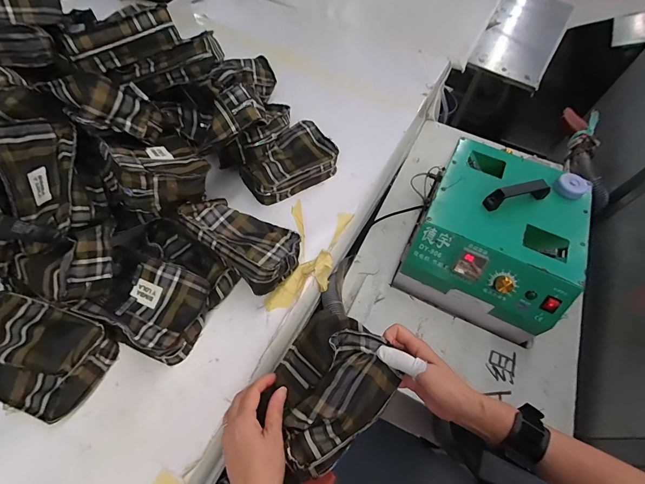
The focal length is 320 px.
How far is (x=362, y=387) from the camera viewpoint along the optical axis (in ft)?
1.315

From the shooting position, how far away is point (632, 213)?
0.734 metres

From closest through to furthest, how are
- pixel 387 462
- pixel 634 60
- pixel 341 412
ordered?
1. pixel 341 412
2. pixel 387 462
3. pixel 634 60

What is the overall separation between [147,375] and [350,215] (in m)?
0.452

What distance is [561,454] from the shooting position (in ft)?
1.157

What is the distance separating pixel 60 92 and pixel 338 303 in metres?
0.590

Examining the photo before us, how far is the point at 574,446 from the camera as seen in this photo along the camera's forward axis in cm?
35.5

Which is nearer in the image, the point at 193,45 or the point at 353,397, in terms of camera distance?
the point at 353,397

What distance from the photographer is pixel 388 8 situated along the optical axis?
149.3cm

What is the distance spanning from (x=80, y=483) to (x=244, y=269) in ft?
1.139

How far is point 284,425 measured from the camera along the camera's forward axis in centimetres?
38.7

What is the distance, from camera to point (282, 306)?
1.854 ft

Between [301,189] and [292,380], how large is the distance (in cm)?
40.2

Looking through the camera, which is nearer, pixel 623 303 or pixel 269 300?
pixel 269 300

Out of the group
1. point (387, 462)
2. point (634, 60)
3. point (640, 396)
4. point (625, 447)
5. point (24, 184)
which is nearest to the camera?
point (24, 184)

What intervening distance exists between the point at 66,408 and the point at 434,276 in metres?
0.648

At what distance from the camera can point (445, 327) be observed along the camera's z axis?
2.321 ft

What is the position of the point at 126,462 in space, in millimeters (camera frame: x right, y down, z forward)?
(-268, 301, 438)

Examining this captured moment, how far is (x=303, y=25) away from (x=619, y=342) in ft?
4.675

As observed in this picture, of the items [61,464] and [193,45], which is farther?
[193,45]

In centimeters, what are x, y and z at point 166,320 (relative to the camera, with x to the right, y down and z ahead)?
(-23.6, 11.9, 48.4)

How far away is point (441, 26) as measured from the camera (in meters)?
1.420

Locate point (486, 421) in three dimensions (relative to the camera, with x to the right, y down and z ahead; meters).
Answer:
(0.189, 0.207, 0.369)
